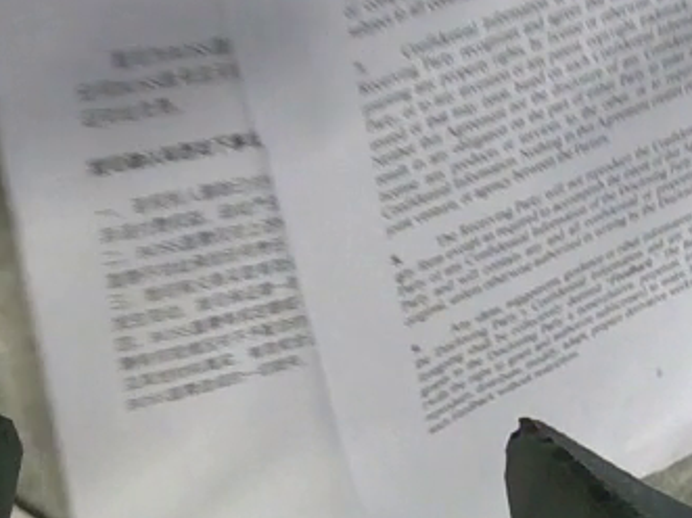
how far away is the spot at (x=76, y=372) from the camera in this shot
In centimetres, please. 19.1
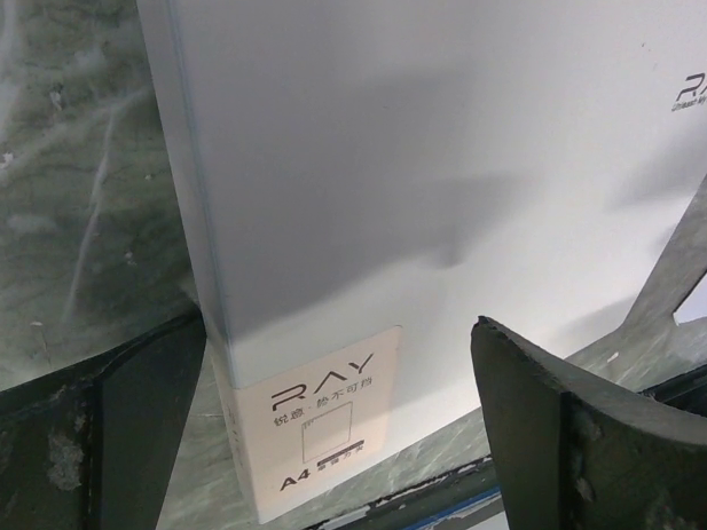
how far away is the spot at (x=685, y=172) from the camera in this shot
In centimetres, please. 22.3
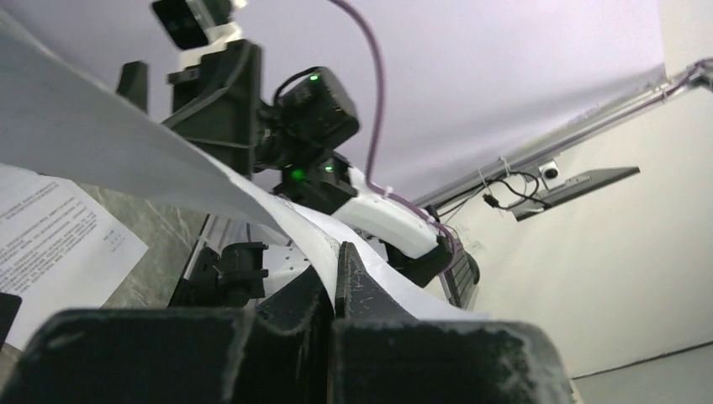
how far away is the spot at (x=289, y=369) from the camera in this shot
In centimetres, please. 5.0
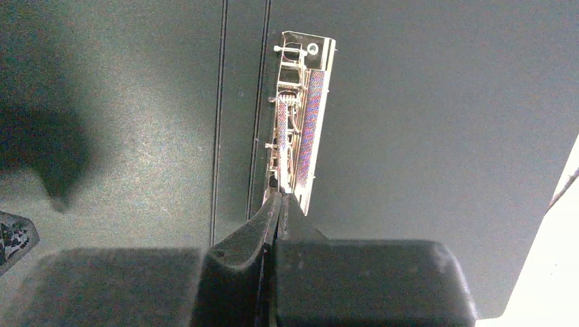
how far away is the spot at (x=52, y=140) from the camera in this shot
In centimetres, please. 13.6
